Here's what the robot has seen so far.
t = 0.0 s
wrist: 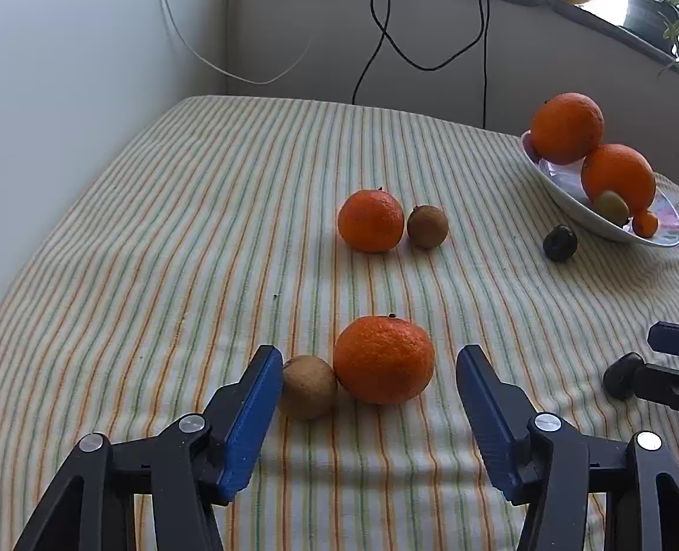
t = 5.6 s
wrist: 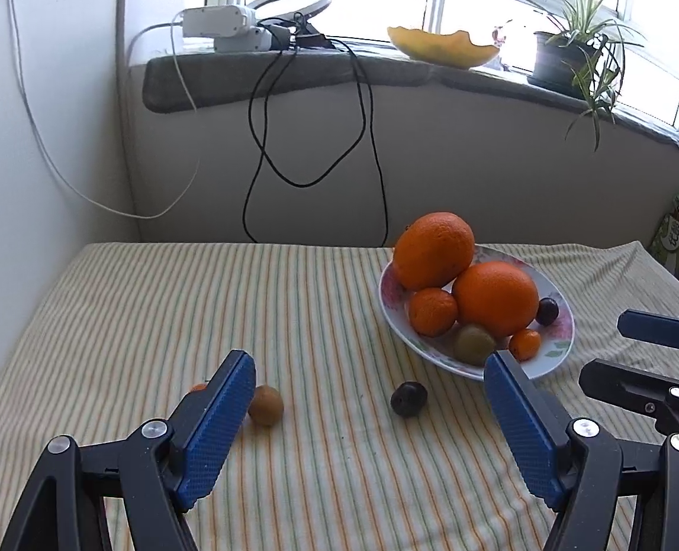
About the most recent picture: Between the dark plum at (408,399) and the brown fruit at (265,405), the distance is 9 centimetres.
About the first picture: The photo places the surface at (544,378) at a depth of 15 centimetres.
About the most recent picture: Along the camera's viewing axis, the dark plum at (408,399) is 23 centimetres out.
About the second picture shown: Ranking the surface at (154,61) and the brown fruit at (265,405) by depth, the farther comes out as the surface at (154,61).
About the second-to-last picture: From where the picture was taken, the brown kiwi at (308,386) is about 13 centimetres away.
